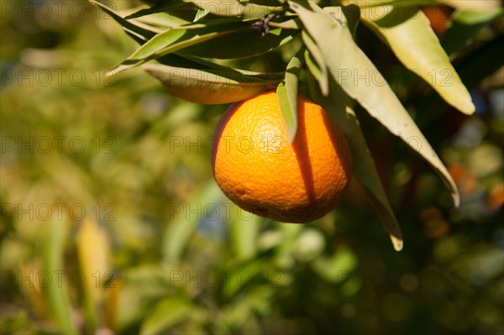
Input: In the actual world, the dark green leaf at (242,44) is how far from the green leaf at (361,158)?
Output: It's about 3 inches.
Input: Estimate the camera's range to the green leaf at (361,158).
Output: I'd say 18 inches.
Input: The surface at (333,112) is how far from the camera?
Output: It's roughly 17 inches from the lens.
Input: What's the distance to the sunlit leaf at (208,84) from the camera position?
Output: Roughly 17 inches.
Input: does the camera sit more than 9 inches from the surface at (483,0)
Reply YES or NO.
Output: YES
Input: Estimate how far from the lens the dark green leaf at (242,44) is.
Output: I'd say 18 inches.
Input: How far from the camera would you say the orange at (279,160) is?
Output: About 18 inches from the camera.
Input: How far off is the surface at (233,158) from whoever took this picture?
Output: It's 18 inches away.
